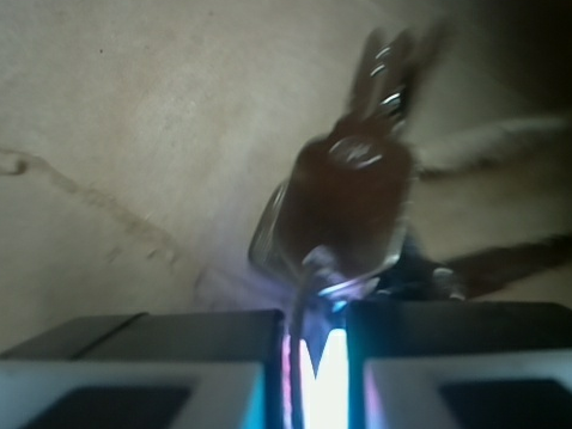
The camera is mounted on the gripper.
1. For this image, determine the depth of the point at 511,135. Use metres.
0.077 m
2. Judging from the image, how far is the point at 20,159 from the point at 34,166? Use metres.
0.003 m
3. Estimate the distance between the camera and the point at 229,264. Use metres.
0.077 m
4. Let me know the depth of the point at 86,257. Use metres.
0.073 m
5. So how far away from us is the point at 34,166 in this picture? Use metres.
0.071 m
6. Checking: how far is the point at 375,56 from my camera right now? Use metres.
0.078 m
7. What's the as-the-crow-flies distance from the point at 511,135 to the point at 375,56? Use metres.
0.032 m
